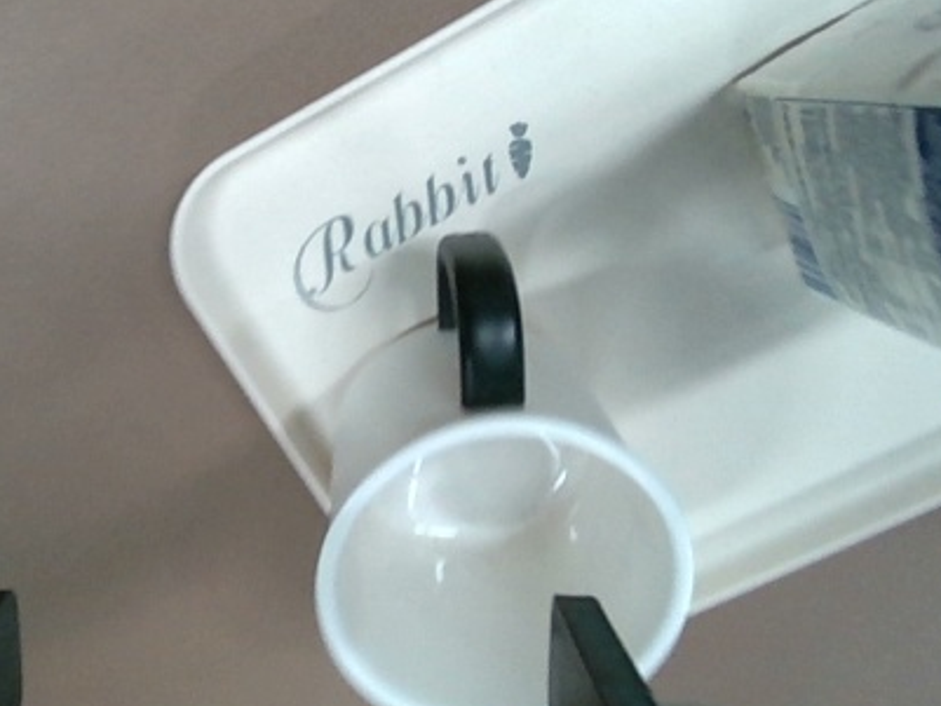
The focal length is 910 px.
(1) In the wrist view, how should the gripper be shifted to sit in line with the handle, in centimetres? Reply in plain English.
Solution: That's 4.3 centimetres right and 6.2 centimetres up.
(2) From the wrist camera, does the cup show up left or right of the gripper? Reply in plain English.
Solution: For the cup, it's right.
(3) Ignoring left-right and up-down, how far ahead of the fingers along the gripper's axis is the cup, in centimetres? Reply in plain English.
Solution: The cup is 14.4 centimetres ahead.
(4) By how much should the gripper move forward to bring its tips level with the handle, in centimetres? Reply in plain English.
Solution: Something like 6.1 centimetres.
